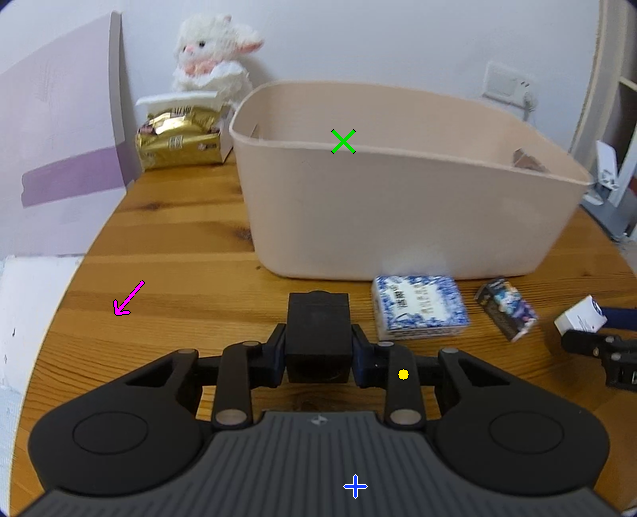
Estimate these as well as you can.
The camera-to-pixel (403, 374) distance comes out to 8.0 cm.
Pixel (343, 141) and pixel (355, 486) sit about 34.0 cm from each other.
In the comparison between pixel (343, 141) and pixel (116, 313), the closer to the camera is pixel (116, 313).
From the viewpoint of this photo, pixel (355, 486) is 4.0 cm away.
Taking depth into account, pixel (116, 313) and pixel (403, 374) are 22.8 cm apart.
